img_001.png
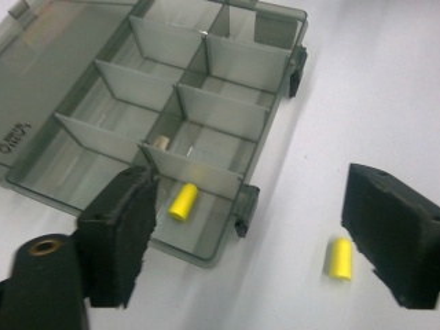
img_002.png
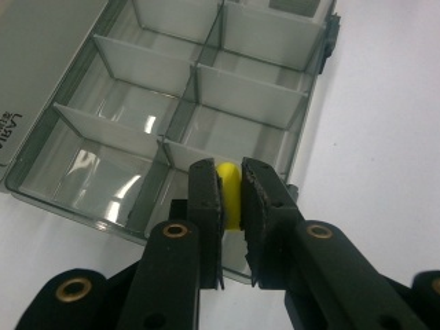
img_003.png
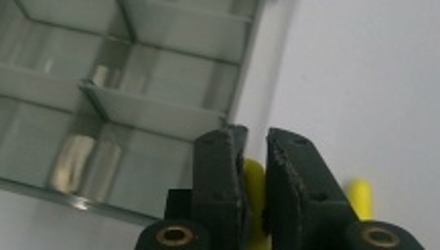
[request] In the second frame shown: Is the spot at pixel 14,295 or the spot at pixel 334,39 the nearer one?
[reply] The spot at pixel 14,295 is closer to the camera.
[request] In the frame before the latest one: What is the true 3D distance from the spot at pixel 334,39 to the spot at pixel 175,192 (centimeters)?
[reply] 13.8 cm
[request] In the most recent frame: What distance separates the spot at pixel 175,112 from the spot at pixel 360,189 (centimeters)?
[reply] The distance is about 9.5 cm.
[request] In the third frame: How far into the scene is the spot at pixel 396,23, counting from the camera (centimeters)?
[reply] About 25.4 cm from the camera.
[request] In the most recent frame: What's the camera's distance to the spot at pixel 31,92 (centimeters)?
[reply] The camera is 21.9 cm from the spot at pixel 31,92.
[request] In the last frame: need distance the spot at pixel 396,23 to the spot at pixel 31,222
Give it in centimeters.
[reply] 22.4 cm
